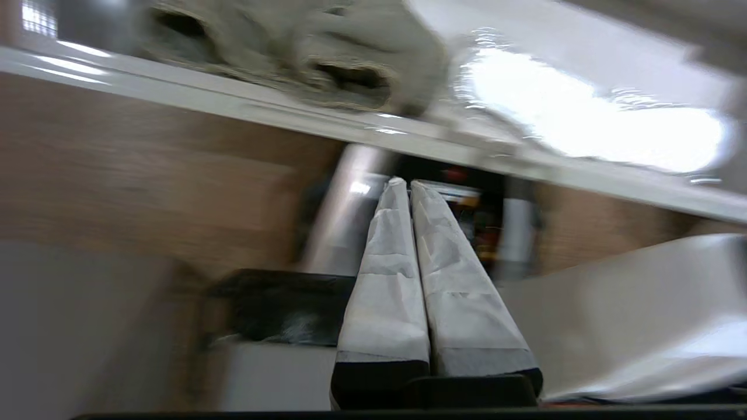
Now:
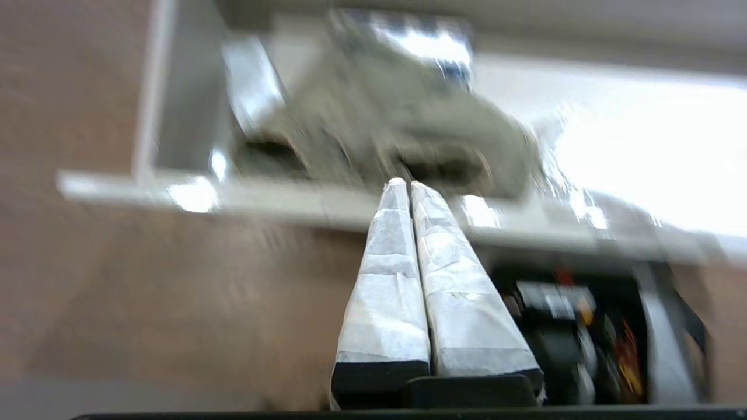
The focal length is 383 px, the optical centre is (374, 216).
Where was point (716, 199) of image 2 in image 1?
[574, 133]
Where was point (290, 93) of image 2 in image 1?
out of view
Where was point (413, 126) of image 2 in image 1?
[337, 33]
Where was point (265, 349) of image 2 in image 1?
[174, 216]
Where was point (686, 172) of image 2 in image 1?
[561, 107]
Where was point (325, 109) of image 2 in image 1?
out of view
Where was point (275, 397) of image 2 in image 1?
[185, 259]
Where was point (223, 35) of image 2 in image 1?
out of view
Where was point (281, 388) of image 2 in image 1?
[191, 251]
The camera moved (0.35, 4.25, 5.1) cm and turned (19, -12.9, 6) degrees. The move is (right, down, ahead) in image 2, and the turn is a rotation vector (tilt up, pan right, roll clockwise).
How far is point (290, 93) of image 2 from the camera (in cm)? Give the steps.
Same point in image 1: out of view, so can't triangulate
Estimated depth ≈ 51.7 cm
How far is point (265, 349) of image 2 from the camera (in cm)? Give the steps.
Same point in image 1: (174, 216)
Lens distortion: small
Corrected for the turn = (174, 216) rotated by (-19, 12.9, -6) degrees = (273, 359)
Disparity in y = 359 - 349 = 10 px
Pixels from centre = 359 - 216 = 143 px
Depth = (focal length · move down - pixels from centre · move ahead) / disparity = (383 · 4.25 - 143 · 5.1) / 10 = (1627.75 - 729.3) / 10 = 898.45 / 10 = 89.8 cm
